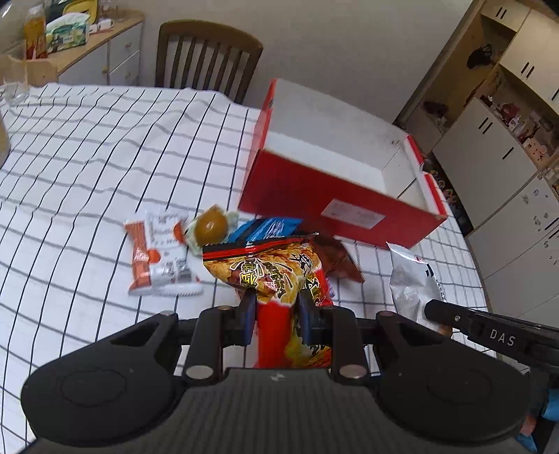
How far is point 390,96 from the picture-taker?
1074 mm

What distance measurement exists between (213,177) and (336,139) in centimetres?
24.9

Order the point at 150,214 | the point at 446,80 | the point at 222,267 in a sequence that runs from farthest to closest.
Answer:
the point at 446,80 > the point at 150,214 > the point at 222,267

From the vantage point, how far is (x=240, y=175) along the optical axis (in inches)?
14.79

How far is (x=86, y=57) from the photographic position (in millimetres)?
445

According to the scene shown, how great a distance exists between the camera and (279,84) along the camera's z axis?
1.243ft

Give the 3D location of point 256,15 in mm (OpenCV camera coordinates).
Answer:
(-80, -850, 755)

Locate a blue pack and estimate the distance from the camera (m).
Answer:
(269,229), 0.282 m

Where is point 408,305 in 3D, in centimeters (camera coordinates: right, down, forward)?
(12.0, 6.6, 21.1)

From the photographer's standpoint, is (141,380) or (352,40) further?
(352,40)

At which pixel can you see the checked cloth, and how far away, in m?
(87, 147), 0.311 m

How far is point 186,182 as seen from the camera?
0.338 meters

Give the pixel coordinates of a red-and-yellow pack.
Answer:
(276, 272)

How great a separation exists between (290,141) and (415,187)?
0.238m

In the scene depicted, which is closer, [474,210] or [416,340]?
[416,340]

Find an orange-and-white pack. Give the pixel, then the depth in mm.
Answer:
(157, 258), 238 mm

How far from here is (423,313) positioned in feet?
0.653

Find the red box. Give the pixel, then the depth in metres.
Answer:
[335,206], 0.313 metres

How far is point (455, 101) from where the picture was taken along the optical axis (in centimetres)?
210.3

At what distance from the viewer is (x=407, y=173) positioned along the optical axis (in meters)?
0.419

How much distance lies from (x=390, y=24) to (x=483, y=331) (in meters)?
1.182

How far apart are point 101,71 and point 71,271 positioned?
73.3cm
